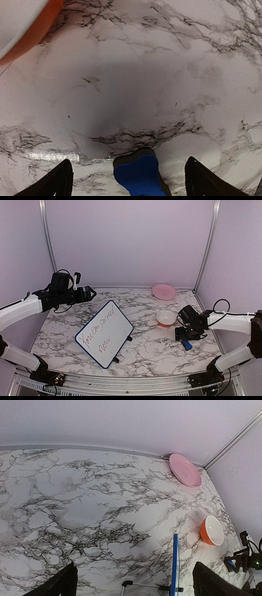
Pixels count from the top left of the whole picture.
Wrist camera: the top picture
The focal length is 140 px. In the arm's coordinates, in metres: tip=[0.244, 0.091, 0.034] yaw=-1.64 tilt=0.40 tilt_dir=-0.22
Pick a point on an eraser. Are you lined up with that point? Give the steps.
Eraser: pixel (140, 175)
Going straight down, the gripper lands at: (128, 163)
Offset right in the picture ≈ 0.010 m
Offset up in the picture ≈ -0.010 m
Picture right, in the arm's axes = (cos(yaw), sin(yaw)) = (cos(-1.64), sin(-1.64)) = (-0.069, -0.998)
Picture up, in the arm's axes = (-sin(yaw), cos(yaw)) = (0.998, -0.069)
Move = offset right * picture right + offset up * picture up = 0.010 * (-0.069, -0.998) + (-0.010) * (0.998, -0.069) = (-0.011, -0.009) m
Goal = tip + move = (0.244, 0.091) + (-0.011, -0.009) = (0.233, 0.082) m
Distance to move = sqrt((-0.011)^2 + (-0.009)^2) = 0.014 m
Lined up (within 0.02 m)? 0.014 < 0.02, so yes
